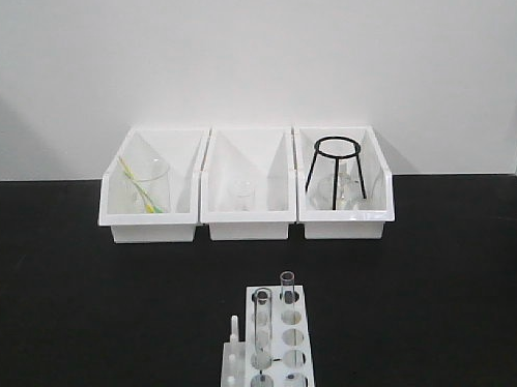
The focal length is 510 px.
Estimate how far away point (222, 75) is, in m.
0.956
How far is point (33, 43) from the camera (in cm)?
92.6
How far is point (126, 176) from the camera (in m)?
0.872
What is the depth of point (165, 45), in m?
0.926
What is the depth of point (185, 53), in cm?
93.4
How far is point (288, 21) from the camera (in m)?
0.918
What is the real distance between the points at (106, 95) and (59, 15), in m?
0.164
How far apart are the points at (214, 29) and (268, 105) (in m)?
0.175
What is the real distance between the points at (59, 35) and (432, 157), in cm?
75.3
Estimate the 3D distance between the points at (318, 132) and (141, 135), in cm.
34.4
